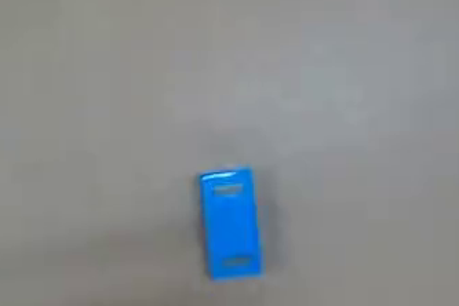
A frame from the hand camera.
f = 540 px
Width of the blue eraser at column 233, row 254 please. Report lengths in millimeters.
approximately 54 millimeters
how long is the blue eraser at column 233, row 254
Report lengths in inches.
approximately 4.3 inches
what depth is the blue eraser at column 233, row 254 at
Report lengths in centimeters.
approximately 53.6 centimeters
